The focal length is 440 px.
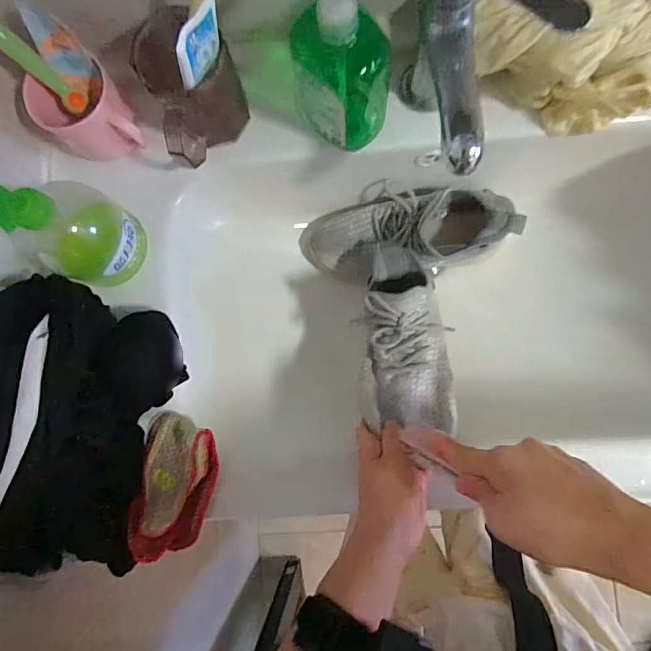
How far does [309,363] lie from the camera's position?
0.54 m

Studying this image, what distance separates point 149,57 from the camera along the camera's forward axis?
1.238 ft

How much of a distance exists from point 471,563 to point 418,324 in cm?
24.8

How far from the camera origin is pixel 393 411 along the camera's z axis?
42.0cm

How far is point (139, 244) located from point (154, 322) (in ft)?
0.26

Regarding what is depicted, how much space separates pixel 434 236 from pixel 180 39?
0.35 meters

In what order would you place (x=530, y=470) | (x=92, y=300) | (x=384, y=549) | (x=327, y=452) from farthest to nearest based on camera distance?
1. (x=327, y=452)
2. (x=92, y=300)
3. (x=384, y=549)
4. (x=530, y=470)

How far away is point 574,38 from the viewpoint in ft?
1.14

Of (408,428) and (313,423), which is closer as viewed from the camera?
(408,428)

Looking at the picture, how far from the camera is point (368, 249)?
21.43 inches

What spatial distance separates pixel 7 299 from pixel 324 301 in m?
0.33

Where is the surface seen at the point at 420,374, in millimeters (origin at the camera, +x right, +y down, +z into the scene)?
(93, 49, 437)

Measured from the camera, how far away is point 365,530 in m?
0.35

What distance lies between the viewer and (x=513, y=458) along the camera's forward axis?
298 mm

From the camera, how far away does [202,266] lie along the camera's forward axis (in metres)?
0.49

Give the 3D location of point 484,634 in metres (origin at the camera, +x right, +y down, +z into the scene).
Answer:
(0.120, 0.232, 0.333)

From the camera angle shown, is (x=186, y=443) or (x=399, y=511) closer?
(x=399, y=511)

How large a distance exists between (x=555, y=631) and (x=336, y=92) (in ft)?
1.53

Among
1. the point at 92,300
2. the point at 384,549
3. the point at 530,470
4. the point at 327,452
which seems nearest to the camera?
the point at 530,470

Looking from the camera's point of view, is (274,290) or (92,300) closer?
(92,300)

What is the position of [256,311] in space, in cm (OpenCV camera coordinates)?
(-8.3, -1.7, 53.2)

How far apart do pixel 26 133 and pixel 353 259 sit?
1.186 feet

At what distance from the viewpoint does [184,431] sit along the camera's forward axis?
421mm
